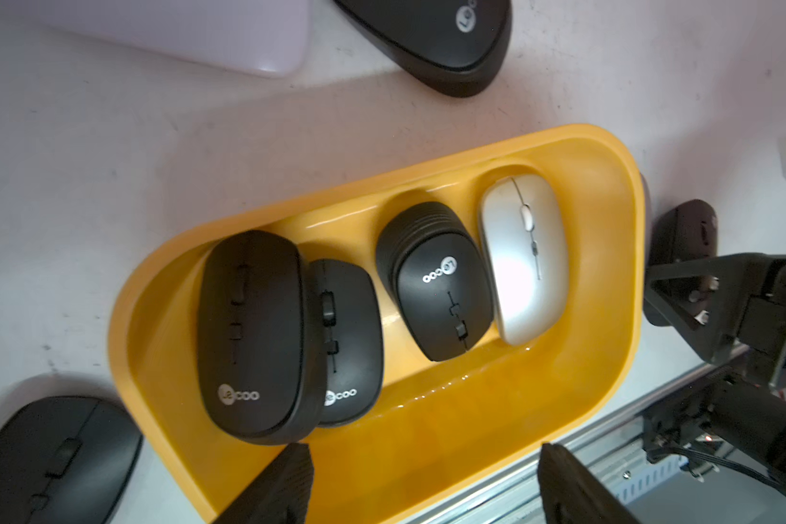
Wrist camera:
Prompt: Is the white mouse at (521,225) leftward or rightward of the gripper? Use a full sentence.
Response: Relative to my fingers, the white mouse at (521,225) is on my right.

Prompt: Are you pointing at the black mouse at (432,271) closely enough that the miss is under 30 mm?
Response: Yes

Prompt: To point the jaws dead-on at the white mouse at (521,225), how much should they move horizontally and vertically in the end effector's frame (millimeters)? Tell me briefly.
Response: You'd move 61 mm to the right and 29 mm up.

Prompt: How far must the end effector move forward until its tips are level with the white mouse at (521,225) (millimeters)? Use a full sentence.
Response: The axial distance from the jaws to the white mouse at (521,225) is 126 mm.

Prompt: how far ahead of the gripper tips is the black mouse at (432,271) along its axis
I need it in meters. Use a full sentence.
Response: Along where the gripper points, the separation between its tips and the black mouse at (432,271) is 0.096 m.

